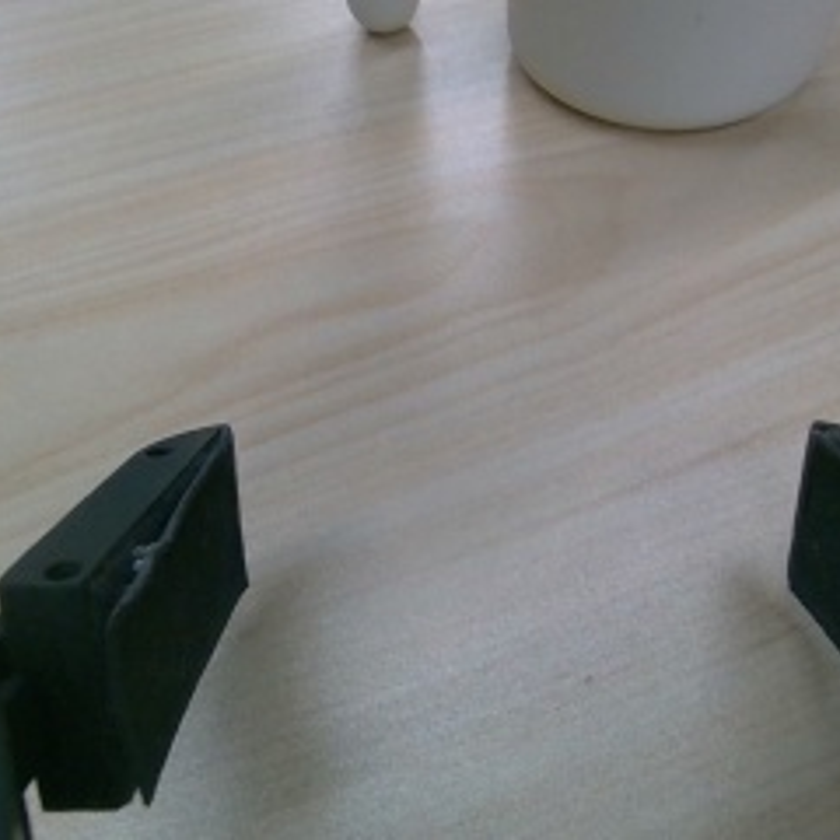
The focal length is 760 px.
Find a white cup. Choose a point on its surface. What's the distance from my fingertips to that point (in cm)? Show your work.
Where the fingertips would meet: pixel (509, 470), depth ≈ 11.4 cm
White cup: pixel (652, 61), depth ≈ 14.5 cm
Forward = object depth − fingertip depth = 14.5 − 11.4 = 3.1 cm
Right of the fingertips ≈ 3.0 cm
Down from the fingertips ≈ -7.7 cm
Total distance = √(forward² + right² + down²) = √(3.1² + 3.0² + (-7.7)²) = 8.8 cm
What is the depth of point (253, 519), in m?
0.118
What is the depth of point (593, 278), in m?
0.141
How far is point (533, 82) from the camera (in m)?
0.173
